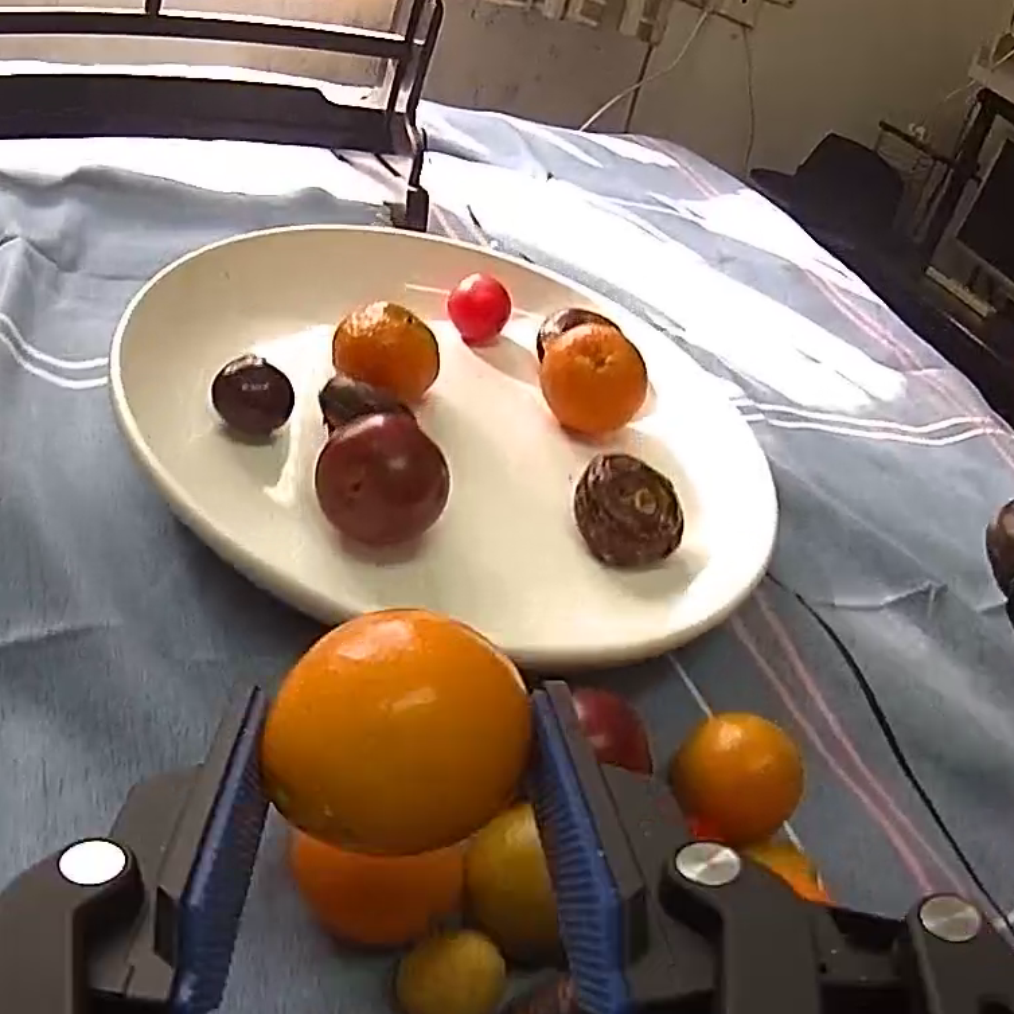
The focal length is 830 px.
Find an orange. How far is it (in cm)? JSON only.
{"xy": [402, 728], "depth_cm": 10.3}
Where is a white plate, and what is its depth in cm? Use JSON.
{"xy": [507, 564], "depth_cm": 27.9}
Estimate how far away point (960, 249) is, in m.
1.382
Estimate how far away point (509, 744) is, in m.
0.108
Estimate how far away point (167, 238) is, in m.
0.420
